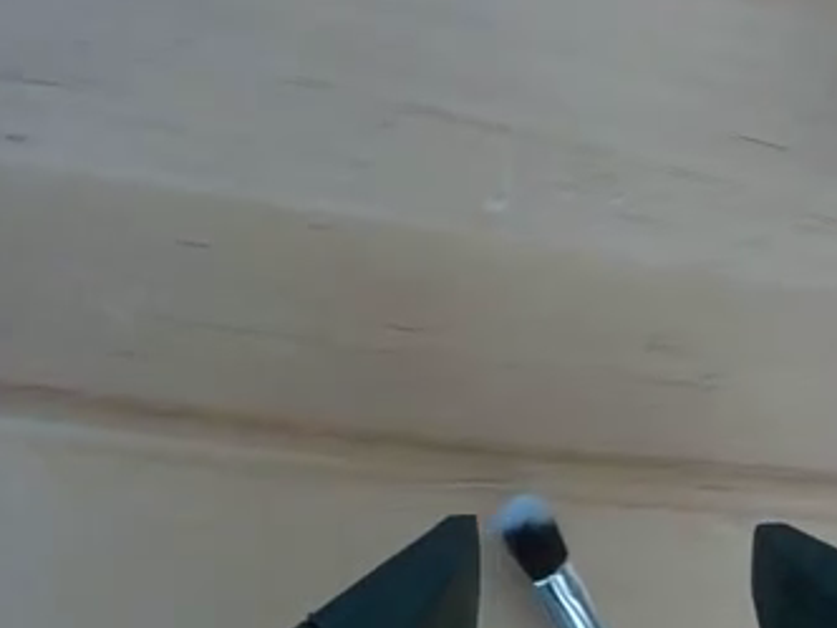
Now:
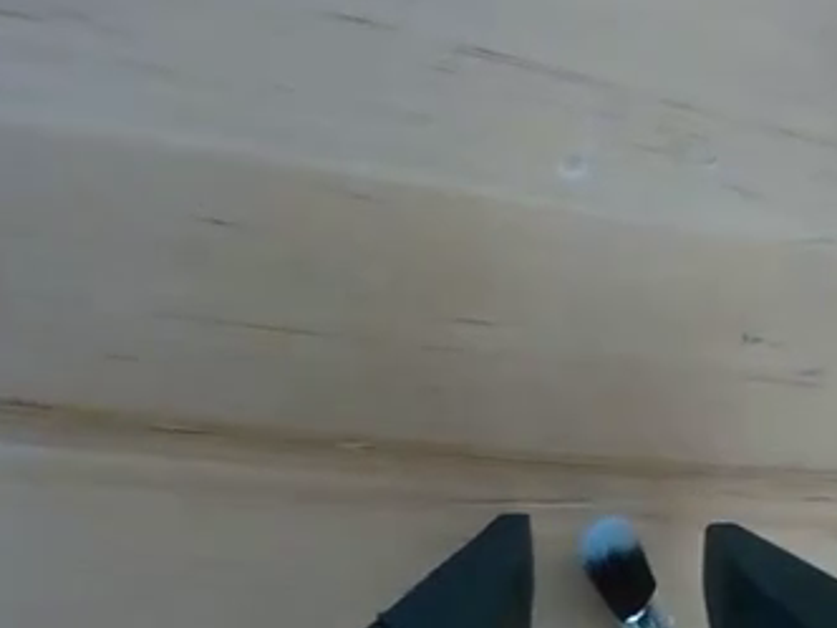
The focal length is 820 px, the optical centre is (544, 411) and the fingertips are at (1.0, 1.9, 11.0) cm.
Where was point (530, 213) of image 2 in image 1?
[461, 239]
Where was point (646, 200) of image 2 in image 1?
[561, 229]
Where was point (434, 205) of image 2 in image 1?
[380, 233]
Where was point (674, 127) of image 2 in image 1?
[585, 168]
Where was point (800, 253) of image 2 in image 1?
[701, 275]
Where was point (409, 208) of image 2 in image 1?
[359, 235]
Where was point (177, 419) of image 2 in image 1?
[170, 406]
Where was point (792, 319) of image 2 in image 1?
[695, 331]
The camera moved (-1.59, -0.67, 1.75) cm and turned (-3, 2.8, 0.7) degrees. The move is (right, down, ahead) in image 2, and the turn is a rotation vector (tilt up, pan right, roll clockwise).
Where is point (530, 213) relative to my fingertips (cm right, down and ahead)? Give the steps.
Match in image 1: (461, 239)
Lens distortion: small
With the camera's turn undone = (461, 239) rotated by (3, -2.8, -0.7) degrees = (417, 194)
Parallax in x = 417 - 530 = -113 px
Pixels from centre = 417 - 544 = -127 px
Depth = (focal length × move right - pixels from centre × move ahead) / parallax = (820 × (-1.59) - (-127) × 1.75) / (-113) = (-1303.8 - (-222.25)) / (-113) = -1081.55 / (-113) = 9.6 cm
Right of the camera = (x - centre x) × depth / focal length = (530 - 544) × 9.6 / 820 = -0.2 cm
Down from the camera = (y - centre y) × depth / focal length = (213 - 411) × 9.6 / 820 = -2.3 cm
From the fingertips = (right, down, depth) - fingertips = (-0.2, -2.3, 9.6) - (1.0, 1.9, 11.0) = (-1.2, -4.2, -1.4) cm
Is that point where the fingertips would close? no
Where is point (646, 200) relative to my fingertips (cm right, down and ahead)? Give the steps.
Match in image 1: (561, 229)
Lens distortion: small
With the camera's turn undone = (561, 229) rotated by (3, -2.8, -0.7) degrees = (518, 183)
Parallax in x = 518 - 646 = -128 px
Pixels from centre = 518 - 544 = -26 px
Depth = (focal length × move right - pixels from centre × move ahead) / parallax = (820 × (-1.59) - (-26) × 1.75) / (-128) = (-1303.8 - (-45.5)) / (-128) = -1258.3 / (-128) = 9.8 cm
Right of the camera = (x - centre x) × depth / focal length = (646 - 544) × 9.8 / 820 = 1.2 cm
Down from the camera = (y - centre y) × depth / focal length = (200 - 411) × 9.8 / 820 = -2.5 cm
From the fingertips = (right, down, depth) - fingertips = (1.2, -2.5, 9.8) - (1.0, 1.9, 11.0) = (0.2, -4.4, -1.2) cm
Is that point where the fingertips would close? no
